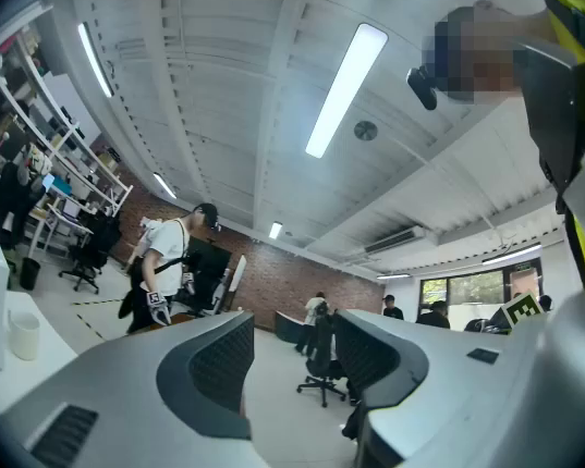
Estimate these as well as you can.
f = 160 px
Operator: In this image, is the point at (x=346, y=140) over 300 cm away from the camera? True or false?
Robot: False.
